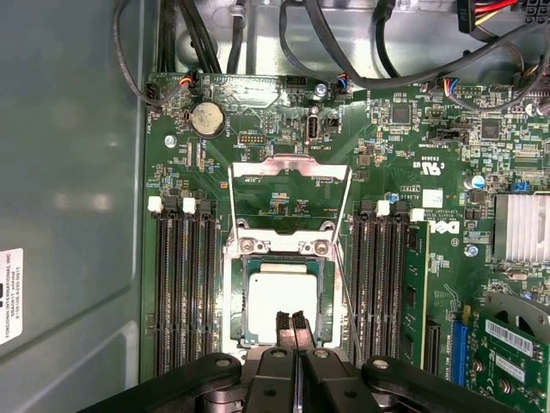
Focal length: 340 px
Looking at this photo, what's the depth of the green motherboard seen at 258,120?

About 22.0 cm

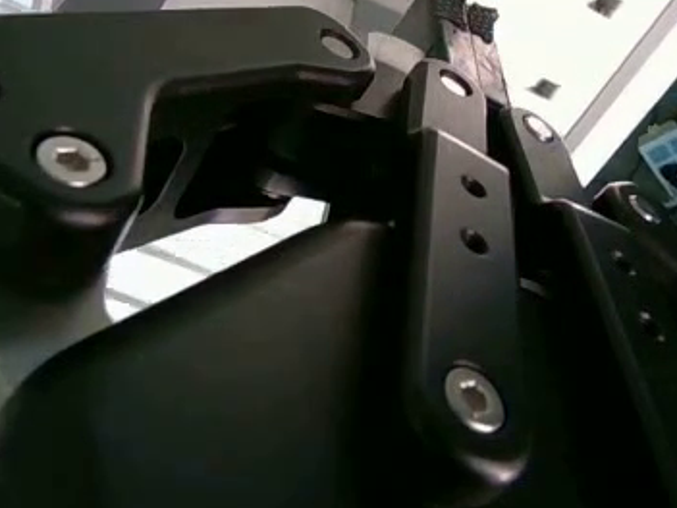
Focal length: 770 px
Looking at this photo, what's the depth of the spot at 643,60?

About 27.2 cm

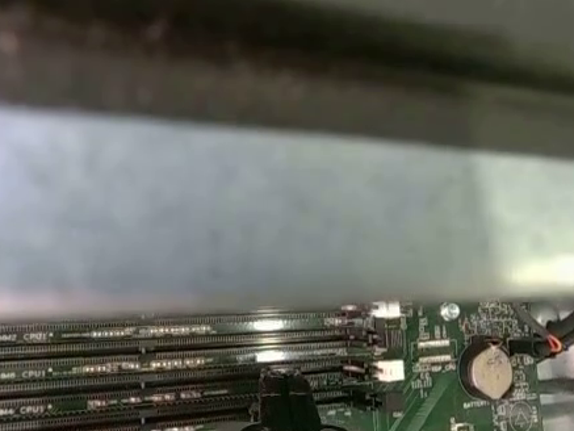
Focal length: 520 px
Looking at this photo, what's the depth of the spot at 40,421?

About 14.6 cm

